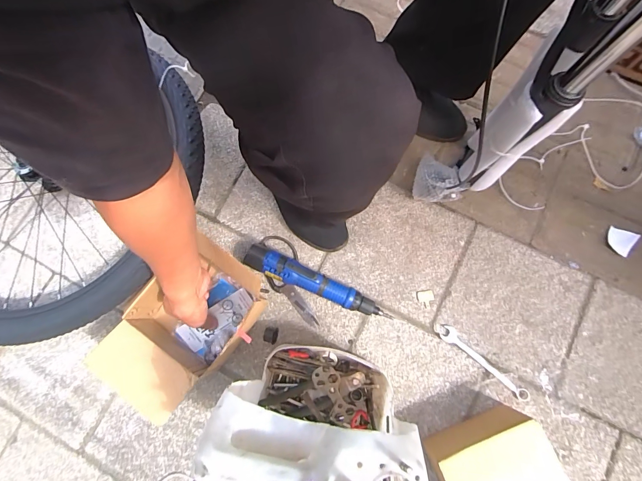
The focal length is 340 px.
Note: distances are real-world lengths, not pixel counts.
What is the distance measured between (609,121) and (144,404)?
1.079 meters

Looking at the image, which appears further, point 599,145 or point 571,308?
point 599,145

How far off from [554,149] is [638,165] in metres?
0.164

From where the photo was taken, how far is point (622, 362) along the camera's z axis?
25.19 inches

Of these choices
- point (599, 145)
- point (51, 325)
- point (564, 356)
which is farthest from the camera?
point (599, 145)

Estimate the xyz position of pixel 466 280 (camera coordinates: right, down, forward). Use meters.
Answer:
(0.295, 0.081, 0.682)

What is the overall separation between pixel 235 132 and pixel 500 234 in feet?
2.049

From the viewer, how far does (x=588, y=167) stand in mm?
730

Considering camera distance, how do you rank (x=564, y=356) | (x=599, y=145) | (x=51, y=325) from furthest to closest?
(x=599, y=145), (x=564, y=356), (x=51, y=325)

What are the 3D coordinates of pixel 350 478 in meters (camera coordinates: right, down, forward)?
(0.028, 0.228, 0.321)

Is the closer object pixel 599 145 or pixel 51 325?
pixel 51 325

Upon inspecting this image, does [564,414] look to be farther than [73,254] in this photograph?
No

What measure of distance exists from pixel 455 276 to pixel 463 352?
148 mm

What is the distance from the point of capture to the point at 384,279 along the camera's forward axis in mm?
689

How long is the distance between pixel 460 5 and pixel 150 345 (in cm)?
72.5

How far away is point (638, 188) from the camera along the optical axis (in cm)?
70.9

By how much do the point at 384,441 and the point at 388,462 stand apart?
18 mm

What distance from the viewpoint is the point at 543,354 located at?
2.106 ft

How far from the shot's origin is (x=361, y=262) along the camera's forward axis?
0.697 meters

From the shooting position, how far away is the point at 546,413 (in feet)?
2.001

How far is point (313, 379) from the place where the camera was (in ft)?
1.946

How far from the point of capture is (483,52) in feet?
1.746

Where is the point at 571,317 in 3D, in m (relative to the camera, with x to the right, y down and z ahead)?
(0.490, 0.150, 0.660)
